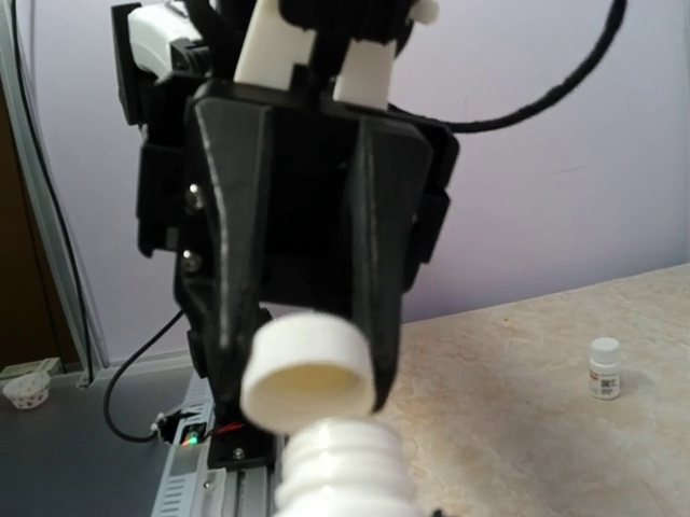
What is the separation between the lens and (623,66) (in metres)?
0.77

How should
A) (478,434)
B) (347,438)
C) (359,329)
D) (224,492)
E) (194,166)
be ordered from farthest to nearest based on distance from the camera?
(478,434) > (224,492) > (194,166) > (359,329) > (347,438)

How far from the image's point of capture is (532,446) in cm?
48.6

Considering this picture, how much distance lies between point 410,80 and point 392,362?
2.285 feet

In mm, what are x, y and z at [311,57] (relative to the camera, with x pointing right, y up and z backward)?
(-9, 61, -161)

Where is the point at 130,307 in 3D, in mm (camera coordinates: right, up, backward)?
(-309, -72, -782)

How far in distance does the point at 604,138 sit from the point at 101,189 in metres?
0.76

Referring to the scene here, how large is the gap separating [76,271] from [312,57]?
700 mm

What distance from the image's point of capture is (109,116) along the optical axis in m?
0.70

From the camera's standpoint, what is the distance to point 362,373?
99 millimetres

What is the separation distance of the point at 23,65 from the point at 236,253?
2.414 ft

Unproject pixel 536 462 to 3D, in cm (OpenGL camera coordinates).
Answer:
(17.7, -18.4, -46.3)

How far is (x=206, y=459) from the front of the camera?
0.54m

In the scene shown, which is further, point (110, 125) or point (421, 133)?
point (110, 125)

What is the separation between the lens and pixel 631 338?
63.4 cm

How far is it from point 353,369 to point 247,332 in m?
0.02

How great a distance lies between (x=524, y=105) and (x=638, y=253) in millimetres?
335

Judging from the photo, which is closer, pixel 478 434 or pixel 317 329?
pixel 317 329

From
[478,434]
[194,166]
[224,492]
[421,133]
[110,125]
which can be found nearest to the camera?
[194,166]

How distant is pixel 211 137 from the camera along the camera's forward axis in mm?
137

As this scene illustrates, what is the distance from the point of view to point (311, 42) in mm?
167

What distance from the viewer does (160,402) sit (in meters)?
0.68

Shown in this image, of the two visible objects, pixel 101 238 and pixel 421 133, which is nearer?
pixel 421 133
